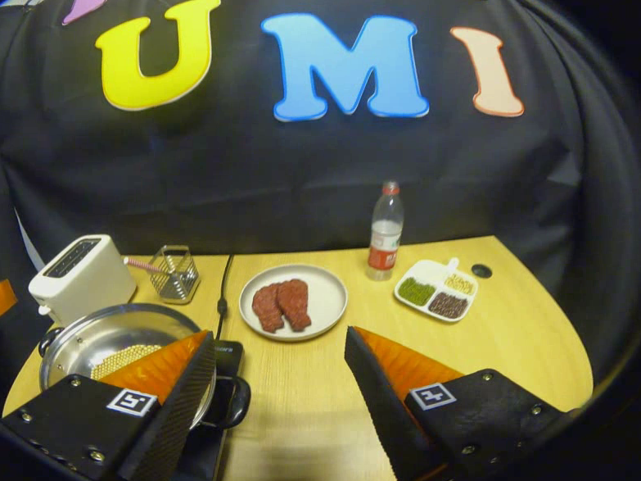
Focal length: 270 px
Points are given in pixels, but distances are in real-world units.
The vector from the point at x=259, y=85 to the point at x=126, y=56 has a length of 0.328m.
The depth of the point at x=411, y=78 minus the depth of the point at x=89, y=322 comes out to 0.220m.
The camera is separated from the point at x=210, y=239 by 0.626m.
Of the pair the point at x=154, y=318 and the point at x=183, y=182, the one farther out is the point at x=183, y=182.
